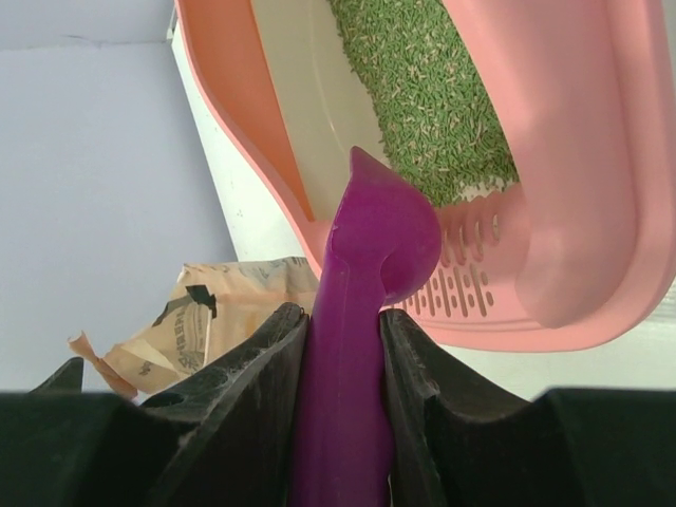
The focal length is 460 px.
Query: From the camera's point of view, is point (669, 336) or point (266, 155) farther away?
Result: Point (266, 155)
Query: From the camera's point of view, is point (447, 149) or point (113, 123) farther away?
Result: Point (113, 123)
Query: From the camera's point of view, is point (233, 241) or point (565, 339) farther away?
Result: Point (233, 241)
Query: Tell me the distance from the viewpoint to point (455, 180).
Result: 32.7 centimeters
